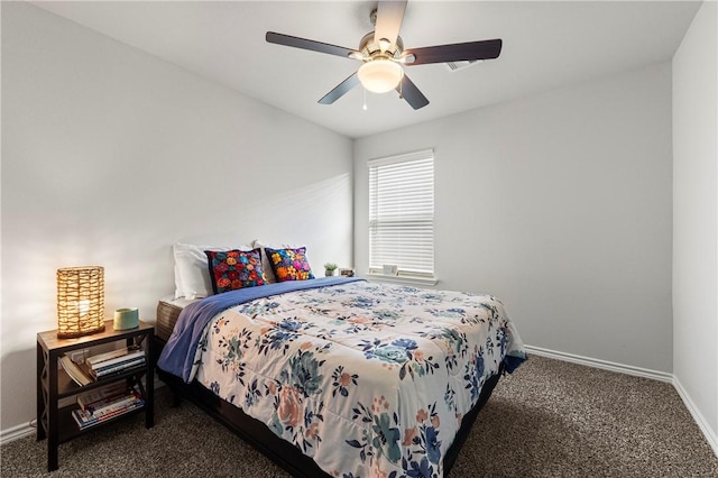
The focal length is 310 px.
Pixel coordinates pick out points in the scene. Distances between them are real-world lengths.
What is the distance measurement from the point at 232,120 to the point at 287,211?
1.08 meters

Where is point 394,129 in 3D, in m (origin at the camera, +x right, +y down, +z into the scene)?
(0.47, -1.45, 4.11)

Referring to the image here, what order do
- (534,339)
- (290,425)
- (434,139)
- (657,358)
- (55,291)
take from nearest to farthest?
(290,425), (55,291), (657,358), (534,339), (434,139)

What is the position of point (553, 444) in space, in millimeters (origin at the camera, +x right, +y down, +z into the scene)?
(1111, 1176, 1769)

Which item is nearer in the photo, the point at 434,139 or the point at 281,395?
the point at 281,395

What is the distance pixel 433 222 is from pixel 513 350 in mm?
1905

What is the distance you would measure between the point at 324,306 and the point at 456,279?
211cm

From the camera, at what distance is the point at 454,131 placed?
142 inches

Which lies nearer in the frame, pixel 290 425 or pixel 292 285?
pixel 290 425

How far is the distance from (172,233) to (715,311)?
3736 mm

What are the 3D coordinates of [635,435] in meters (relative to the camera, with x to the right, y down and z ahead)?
(1.64, 1.17, 1.84)

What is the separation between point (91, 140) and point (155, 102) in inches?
22.7

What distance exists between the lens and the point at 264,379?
1.48 m

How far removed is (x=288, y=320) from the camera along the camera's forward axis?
1721 millimetres

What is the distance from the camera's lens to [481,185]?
3441mm

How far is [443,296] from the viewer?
2.27m

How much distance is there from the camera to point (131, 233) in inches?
91.7

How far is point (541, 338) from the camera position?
3.10 meters

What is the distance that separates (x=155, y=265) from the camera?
2459mm

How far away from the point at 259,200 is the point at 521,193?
8.93ft

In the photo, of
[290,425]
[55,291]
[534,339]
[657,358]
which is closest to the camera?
[290,425]

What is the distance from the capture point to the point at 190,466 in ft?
5.29

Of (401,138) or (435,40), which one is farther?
(401,138)
